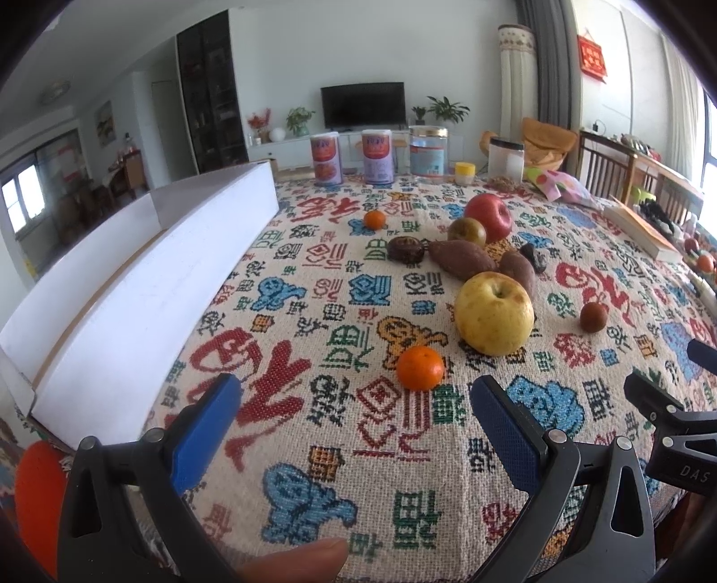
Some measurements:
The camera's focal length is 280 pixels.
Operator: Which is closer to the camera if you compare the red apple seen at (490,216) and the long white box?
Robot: long white box
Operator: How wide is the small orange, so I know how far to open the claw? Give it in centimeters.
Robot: 3.4
